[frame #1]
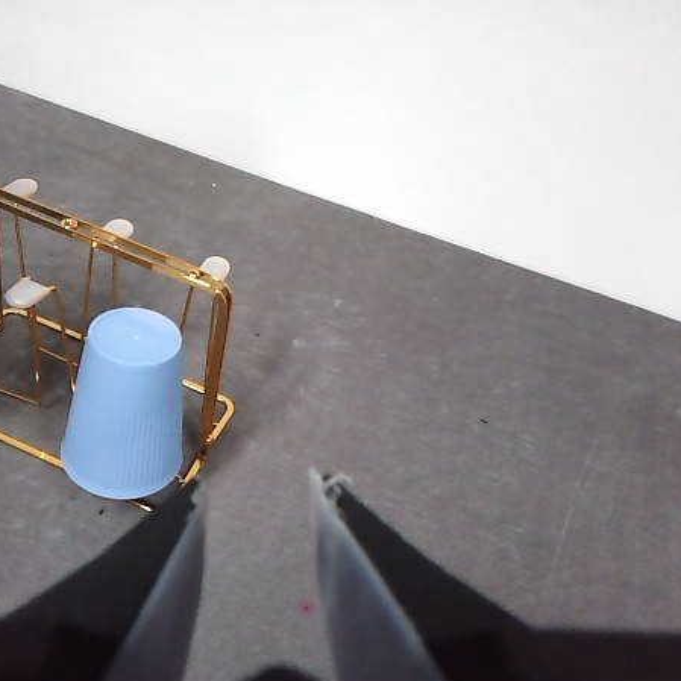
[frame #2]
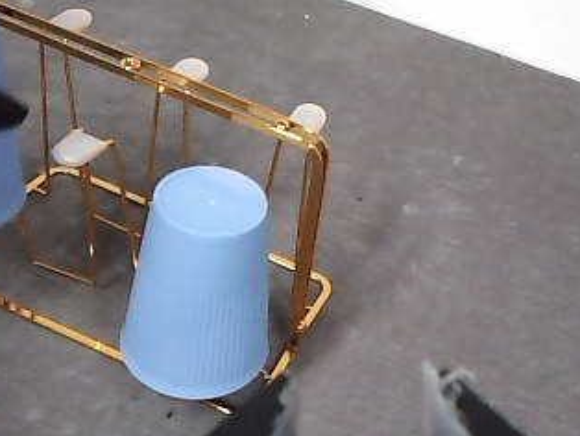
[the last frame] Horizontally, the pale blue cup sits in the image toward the left.
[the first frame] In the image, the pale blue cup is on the left.
